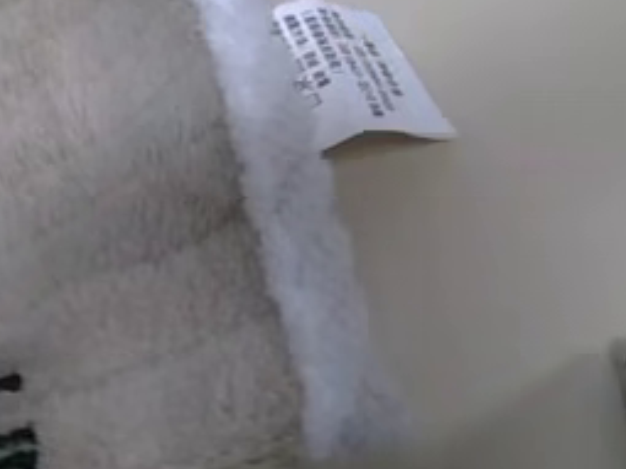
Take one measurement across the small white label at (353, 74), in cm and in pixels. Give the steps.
True size ≈ 1.3 cm
Edges: (304, 93), (405, 56)
Apparent size = √((405 - 304)² + (93 - 56)²) = 108 px
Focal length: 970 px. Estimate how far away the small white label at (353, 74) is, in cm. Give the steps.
Depth = focal length × true size / apparent size = 970 × 1.3 / 108 = 11.7 cm
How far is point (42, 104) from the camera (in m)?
0.13
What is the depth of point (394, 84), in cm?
11.8
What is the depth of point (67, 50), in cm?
13.2
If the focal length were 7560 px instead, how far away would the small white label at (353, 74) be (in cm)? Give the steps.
Depth = focal length × true size / apparent size = 7560 × 1.3 / 108 = 91.0 cm
